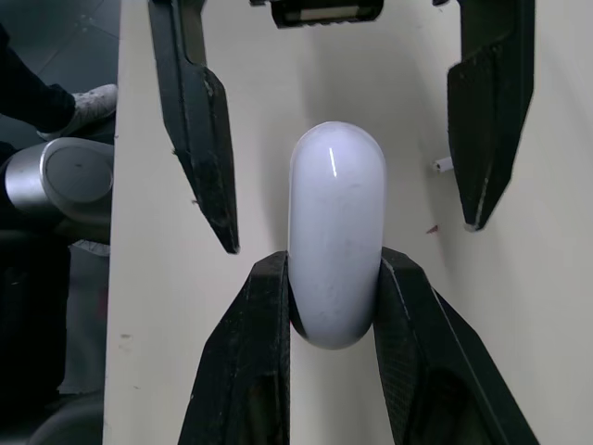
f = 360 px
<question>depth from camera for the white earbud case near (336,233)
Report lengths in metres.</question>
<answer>Depth: 0.073 metres.</answer>
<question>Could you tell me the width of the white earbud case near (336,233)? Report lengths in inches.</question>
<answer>Probably around 0.8 inches.</answer>
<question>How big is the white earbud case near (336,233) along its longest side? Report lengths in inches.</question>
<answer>2.0 inches or so.</answer>
